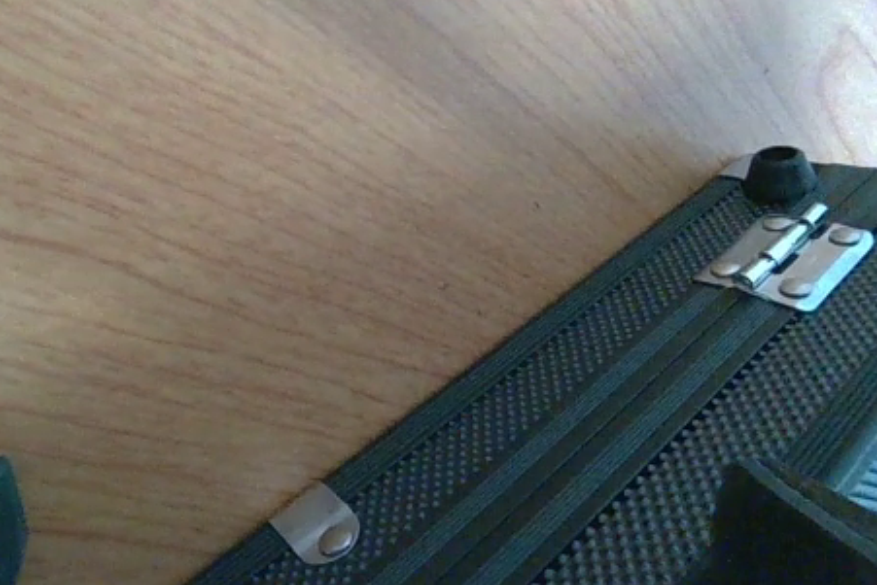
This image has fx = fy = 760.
Say the depth of the silver latch located at (788, 261).
A. 0.152 m
B. 0.325 m
Answer: A. 0.152 m
gripper axis vs the silver latch located at (788, 261): inside 0.05 m?
A. Yes
B. No
Answer: B. No
